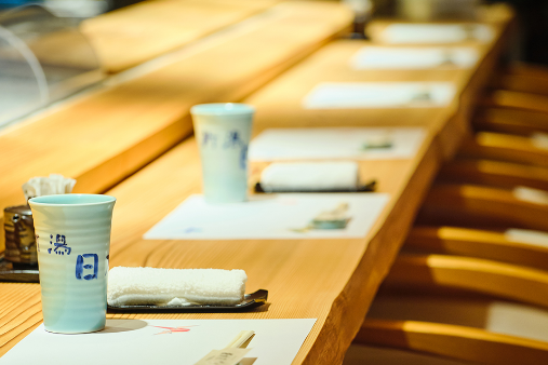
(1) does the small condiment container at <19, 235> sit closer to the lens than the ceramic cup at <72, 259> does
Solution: No.
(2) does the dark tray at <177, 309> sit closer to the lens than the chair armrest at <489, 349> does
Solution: Yes.
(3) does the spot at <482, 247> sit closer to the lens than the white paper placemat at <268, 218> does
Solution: No.
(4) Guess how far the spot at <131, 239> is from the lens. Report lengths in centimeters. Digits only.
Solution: 154.6
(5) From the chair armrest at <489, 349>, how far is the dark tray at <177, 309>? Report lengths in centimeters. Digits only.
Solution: 46.3
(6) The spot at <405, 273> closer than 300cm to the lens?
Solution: Yes.
